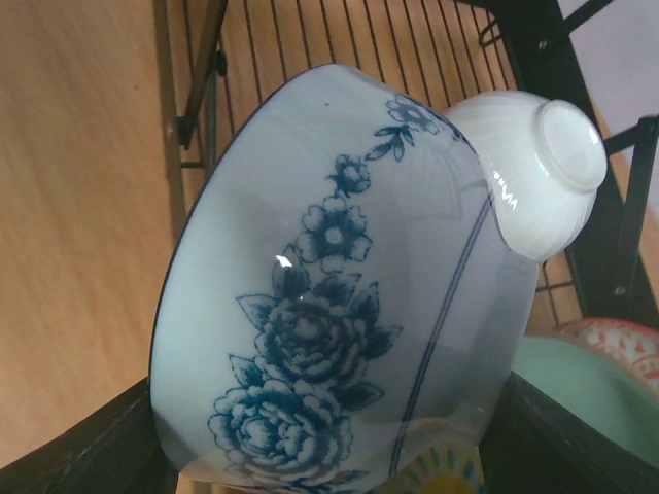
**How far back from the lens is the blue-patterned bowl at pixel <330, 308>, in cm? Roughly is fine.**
6

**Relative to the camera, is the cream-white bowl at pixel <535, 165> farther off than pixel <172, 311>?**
yes

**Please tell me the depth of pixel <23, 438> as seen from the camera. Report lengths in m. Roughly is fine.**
0.17

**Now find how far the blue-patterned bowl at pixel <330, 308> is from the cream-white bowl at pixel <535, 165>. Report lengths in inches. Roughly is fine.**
8

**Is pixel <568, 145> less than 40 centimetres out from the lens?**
yes

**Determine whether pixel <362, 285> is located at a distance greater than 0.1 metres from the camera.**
no

